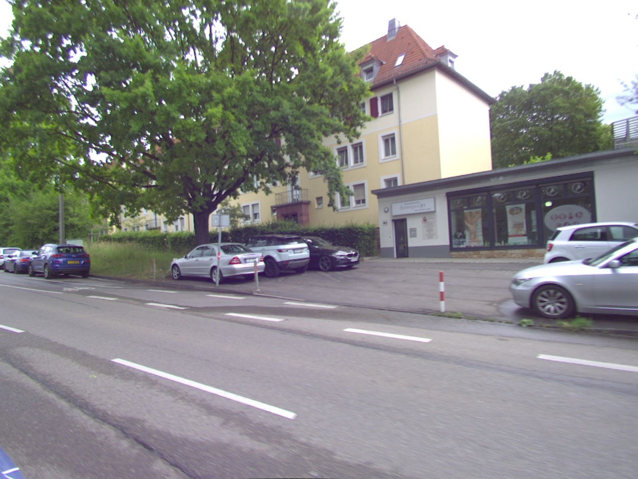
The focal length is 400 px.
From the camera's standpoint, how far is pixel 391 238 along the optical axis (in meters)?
22.8

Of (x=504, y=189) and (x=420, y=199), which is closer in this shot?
(x=504, y=189)

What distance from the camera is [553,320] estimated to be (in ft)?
25.1

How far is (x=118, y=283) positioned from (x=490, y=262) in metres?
16.6

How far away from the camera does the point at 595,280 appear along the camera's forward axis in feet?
23.9

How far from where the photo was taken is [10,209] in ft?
126

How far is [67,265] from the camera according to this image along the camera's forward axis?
711 inches

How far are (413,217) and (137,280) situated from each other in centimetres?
1418

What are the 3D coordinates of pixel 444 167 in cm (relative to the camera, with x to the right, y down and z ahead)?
(740, -415, 2420)

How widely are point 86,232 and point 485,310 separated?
35.4m

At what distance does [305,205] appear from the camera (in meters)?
30.5

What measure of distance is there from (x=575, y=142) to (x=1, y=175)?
5511 centimetres

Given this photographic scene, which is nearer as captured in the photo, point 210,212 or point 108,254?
point 210,212

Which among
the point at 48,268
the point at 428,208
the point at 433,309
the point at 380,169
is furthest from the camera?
the point at 380,169

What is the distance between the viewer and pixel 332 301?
10494 millimetres

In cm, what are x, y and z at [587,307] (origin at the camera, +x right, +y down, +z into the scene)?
(473, 116, 736)

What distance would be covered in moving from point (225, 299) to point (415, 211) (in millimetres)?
13175

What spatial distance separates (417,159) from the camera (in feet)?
81.6

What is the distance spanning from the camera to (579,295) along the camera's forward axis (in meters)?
7.46

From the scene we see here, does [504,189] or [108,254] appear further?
[108,254]

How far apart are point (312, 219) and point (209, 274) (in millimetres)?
16987

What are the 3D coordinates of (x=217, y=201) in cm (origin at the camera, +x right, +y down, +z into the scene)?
(-550, -197, 2115)

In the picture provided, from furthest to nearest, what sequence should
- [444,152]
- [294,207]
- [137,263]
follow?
[294,207] > [444,152] > [137,263]
